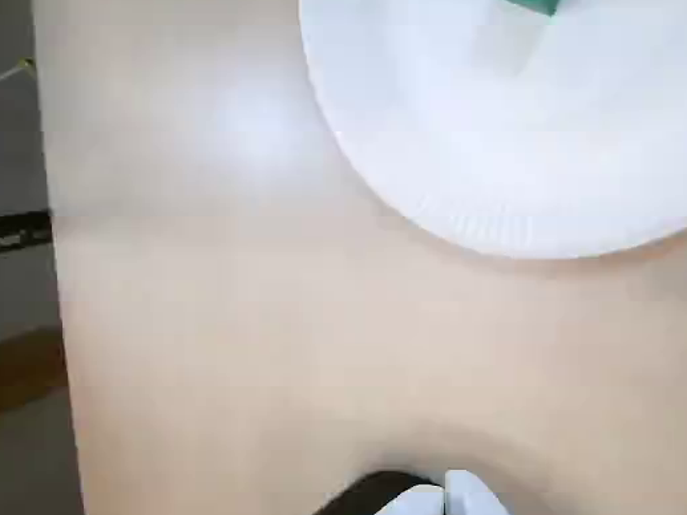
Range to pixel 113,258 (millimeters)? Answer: About 304 millimeters
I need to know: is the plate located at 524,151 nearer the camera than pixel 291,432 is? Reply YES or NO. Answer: YES
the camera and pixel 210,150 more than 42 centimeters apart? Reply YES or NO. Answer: NO
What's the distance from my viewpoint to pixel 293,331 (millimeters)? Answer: About 251 millimeters
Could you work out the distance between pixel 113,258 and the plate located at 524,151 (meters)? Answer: About 0.259 meters
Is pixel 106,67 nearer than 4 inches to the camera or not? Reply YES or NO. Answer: NO
